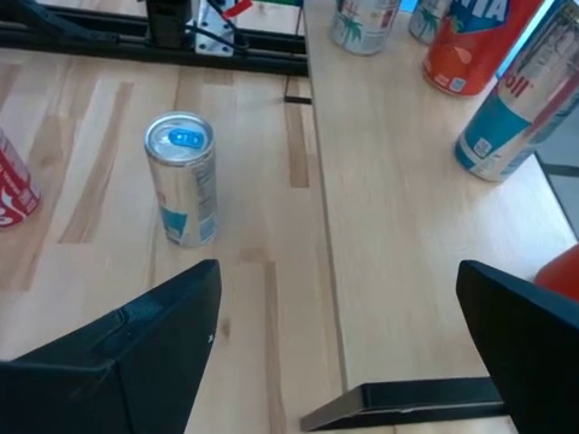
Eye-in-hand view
From the camera, how far is the spot at [357, 18]? (in cm)
=> 35.0 cm
How far into the scene is the spot at [272, 139], counting from the camera? (in cm)
=> 49.8 cm
Taking depth into account, what's the distance between the spot at [33, 50] and the spot at [272, 139]? (in cm)
=> 33.1 cm
dist the spot at [293, 201] to the spot at [357, 18]? (in cm)
=> 19.9 cm
Give the depth of the spot at [171, 251] relative to the camera. (in cm)
=> 39.8 cm
the depth at the spot at [33, 50]? (in cm)
=> 52.2 cm
Could you work out the distance between the spot at [171, 251] and the spot at [551, 97]? (in cm)
=> 34.3 cm
